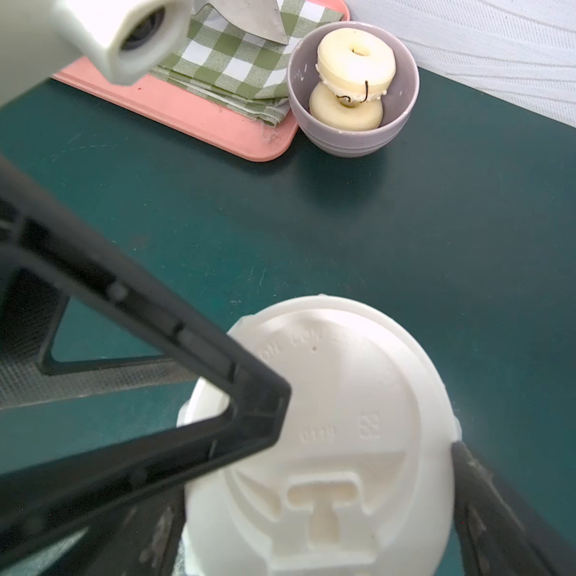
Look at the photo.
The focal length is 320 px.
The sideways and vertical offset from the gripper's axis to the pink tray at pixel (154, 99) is 17.0 centimetres left and 9.9 centimetres up.
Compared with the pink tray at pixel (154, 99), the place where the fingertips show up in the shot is lower.
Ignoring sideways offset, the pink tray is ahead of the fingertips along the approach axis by 33.6 centimetres.
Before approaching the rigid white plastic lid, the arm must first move 0.9 centimetres right and 0.7 centimetres down.
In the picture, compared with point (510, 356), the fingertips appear lower.
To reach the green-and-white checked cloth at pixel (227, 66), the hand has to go left.
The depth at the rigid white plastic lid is 9.3 centimetres.
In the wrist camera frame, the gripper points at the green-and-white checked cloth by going up.
